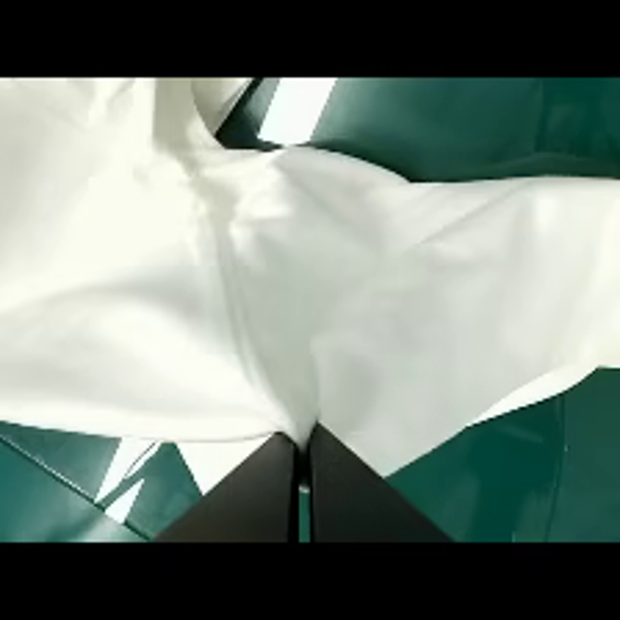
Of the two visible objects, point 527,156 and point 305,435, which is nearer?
point 305,435

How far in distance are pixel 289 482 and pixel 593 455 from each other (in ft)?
0.803

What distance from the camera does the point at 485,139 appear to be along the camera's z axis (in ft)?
0.925

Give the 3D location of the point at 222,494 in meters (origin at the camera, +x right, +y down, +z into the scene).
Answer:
(-0.009, 0.029, 0.122)

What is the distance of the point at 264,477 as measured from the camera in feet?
0.425

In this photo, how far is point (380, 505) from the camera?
0.388ft

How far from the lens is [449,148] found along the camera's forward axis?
28.7 cm

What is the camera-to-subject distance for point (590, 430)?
310 millimetres

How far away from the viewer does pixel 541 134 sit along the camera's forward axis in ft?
0.903

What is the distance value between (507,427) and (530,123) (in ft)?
0.477

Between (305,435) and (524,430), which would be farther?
(524,430)

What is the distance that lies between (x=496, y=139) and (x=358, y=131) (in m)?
0.061

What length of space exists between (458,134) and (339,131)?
0.053 meters

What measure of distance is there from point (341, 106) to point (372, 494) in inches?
8.68

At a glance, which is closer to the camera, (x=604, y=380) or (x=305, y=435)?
(x=305, y=435)

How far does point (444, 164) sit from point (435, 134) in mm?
14

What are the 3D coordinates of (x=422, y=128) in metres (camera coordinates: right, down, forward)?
(0.069, -0.098, 0.288)

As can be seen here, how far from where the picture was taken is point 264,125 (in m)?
0.302

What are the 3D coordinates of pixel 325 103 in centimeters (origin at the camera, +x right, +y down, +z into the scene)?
(2.6, -11.2, 29.5)

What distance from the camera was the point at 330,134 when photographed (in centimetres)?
29.7

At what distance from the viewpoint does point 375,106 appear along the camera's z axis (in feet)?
0.952
